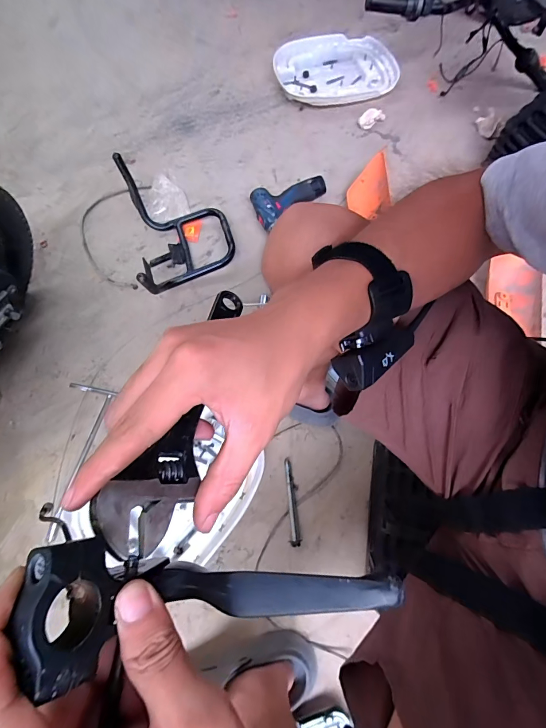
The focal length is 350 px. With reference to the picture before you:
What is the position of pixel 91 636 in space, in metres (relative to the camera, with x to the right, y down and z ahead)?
(-0.072, 0.107, 0.139)

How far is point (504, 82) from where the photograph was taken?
1.073 meters

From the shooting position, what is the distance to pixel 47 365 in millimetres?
741

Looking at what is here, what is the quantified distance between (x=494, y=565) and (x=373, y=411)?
175mm

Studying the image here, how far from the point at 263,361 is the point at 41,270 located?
86.1cm

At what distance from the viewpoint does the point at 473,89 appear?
103.8 cm

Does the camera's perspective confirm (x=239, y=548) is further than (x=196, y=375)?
Yes

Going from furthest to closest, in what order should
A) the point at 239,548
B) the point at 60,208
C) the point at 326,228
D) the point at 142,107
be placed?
the point at 142,107 → the point at 60,208 → the point at 239,548 → the point at 326,228

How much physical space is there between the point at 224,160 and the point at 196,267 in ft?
1.134

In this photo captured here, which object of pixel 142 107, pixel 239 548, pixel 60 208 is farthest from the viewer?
pixel 142 107

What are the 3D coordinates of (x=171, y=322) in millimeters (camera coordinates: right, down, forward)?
(-224, -92, 778)

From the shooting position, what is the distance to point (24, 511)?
647 mm

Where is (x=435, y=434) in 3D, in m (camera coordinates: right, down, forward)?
(0.161, 0.070, 0.348)

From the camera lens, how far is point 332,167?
3.086 ft

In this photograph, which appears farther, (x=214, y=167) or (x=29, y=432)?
(x=214, y=167)

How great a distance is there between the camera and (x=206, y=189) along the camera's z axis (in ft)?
2.949

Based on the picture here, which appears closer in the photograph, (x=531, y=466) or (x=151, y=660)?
(x=151, y=660)

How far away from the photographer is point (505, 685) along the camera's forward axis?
0.269 meters

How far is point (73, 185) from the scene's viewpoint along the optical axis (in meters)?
0.914

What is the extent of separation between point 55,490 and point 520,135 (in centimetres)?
125.2

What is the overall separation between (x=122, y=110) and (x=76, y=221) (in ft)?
1.338

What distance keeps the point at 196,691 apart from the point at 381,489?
49.3cm

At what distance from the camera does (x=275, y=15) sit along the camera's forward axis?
1.172m
